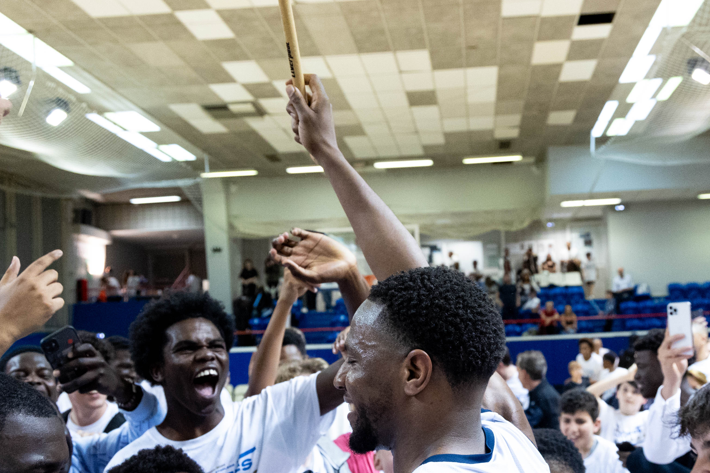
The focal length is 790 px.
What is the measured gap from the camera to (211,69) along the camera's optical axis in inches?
450

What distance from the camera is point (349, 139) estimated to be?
14.7 metres

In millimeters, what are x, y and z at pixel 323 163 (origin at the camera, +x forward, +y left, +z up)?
(1964, 74, 174)

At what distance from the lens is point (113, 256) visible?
73.9ft

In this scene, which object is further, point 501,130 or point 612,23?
point 501,130

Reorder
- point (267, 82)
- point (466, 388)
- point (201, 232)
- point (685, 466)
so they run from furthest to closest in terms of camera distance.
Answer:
point (201, 232) → point (267, 82) → point (685, 466) → point (466, 388)

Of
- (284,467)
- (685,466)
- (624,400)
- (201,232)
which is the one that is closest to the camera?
(284,467)

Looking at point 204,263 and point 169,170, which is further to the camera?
point 204,263

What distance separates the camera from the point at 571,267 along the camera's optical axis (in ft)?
58.2

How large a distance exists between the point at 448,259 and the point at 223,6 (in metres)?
10.9

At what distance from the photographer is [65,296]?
18587mm

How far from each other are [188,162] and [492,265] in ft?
25.8

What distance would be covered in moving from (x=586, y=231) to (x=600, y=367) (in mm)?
8180

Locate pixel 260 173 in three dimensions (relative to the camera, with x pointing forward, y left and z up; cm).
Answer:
(1750, 202, 133)

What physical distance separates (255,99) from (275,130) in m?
1.67

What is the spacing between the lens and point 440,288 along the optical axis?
137cm

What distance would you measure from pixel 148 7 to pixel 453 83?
15.3 ft

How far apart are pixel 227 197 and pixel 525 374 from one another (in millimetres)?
11881

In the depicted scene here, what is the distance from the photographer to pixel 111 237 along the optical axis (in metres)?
22.3

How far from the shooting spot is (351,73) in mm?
11598

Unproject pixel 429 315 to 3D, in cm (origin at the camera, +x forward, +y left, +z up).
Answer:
(134, -13, -14)

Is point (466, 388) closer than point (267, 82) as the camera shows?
Yes

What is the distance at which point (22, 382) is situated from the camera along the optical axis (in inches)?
61.6
